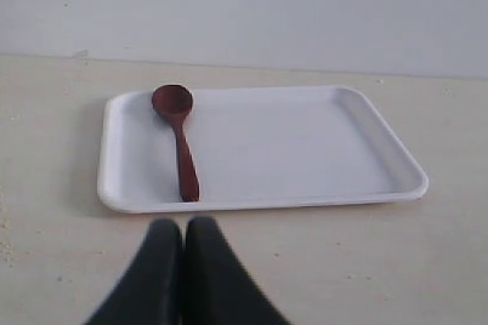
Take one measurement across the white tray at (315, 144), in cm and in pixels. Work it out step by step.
True size ≈ 26.3 cm
Opposite edges: (101, 154), (400, 143)
Size in pixels = √((400 - 101)² + (154 - 143)²) = 299 px
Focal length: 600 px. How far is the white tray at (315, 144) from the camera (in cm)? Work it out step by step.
Distance from the camera = focal length × true size / size in pixels = 600 × 26.3 / 299 = 52.8 cm
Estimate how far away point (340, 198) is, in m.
0.46
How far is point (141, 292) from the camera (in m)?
0.09
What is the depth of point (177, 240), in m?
0.10
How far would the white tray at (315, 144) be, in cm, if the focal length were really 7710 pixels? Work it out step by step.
Distance from the camera = focal length × true size / size in pixels = 7710 × 26.3 / 299 = 678.2 cm
